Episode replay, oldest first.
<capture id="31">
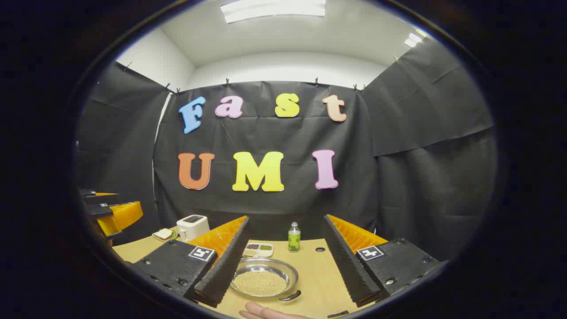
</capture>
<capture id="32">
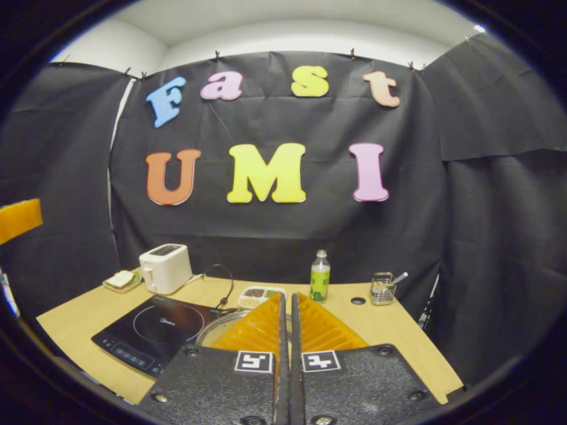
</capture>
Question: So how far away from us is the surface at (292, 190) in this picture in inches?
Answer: 37.0 inches

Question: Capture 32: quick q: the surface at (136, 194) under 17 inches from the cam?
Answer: no

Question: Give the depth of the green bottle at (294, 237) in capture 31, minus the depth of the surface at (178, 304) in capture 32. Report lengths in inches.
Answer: 5.1 inches

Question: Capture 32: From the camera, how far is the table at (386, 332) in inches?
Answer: 16.9 inches

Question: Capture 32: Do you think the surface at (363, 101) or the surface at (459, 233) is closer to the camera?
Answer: the surface at (459, 233)

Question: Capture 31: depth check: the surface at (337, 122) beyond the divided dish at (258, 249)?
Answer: yes

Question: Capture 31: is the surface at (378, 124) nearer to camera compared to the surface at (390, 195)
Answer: no

